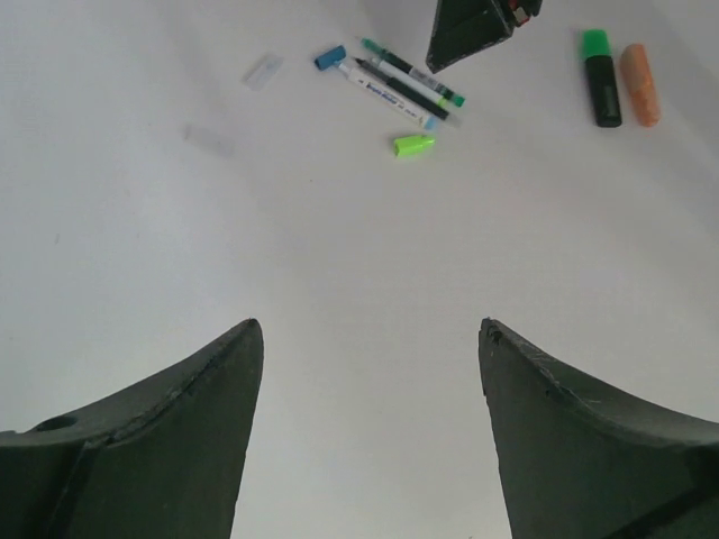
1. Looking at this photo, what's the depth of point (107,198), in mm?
Roughly 404 millimeters from the viewpoint.
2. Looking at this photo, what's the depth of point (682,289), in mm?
Roughly 413 millimeters from the viewpoint.
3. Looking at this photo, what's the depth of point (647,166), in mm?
Roughly 449 millimeters from the viewpoint.
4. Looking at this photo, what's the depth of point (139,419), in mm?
Roughly 77 millimeters from the viewpoint.
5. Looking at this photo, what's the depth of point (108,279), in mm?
Roughly 384 millimeters from the viewpoint.
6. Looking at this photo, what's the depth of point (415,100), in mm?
Roughly 450 millimeters from the viewpoint.
